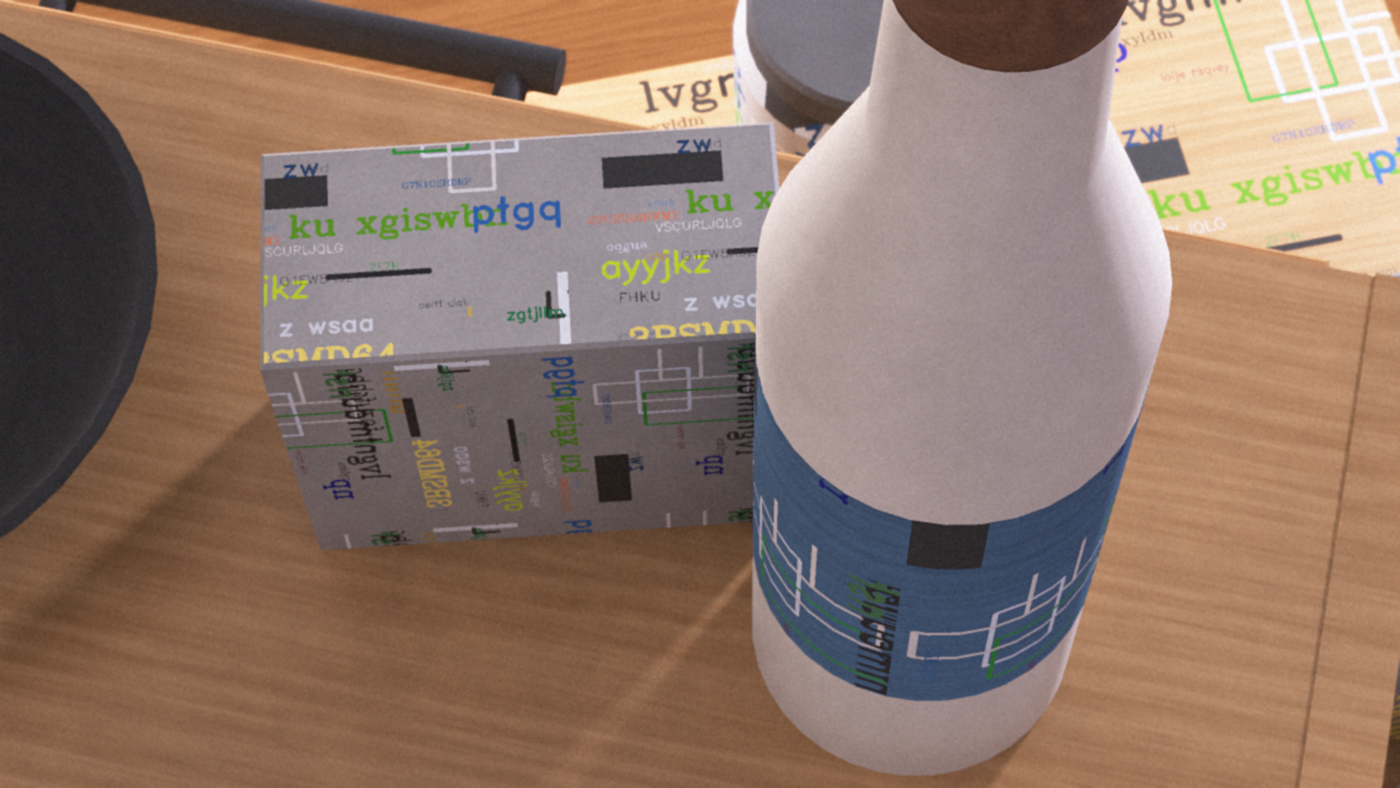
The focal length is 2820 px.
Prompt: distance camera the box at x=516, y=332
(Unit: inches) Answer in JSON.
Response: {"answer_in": 18.6}

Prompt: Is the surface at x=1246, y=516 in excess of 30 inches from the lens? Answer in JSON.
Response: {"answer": false}

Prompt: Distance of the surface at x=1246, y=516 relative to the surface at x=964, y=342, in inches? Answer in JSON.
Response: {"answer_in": 7.0}

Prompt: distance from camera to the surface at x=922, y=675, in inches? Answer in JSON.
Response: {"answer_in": 18.6}

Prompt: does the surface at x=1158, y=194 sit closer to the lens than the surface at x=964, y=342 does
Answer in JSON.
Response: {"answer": false}

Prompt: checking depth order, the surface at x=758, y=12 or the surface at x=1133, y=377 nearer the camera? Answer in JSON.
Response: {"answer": "surface at x=1133, y=377"}

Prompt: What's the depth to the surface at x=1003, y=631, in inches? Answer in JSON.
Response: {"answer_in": 18.1}

